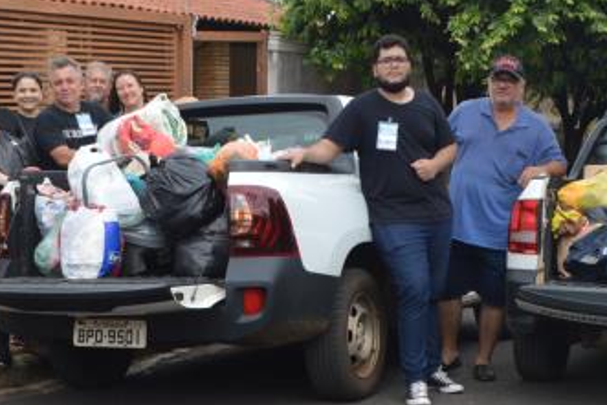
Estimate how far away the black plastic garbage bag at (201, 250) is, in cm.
665.2
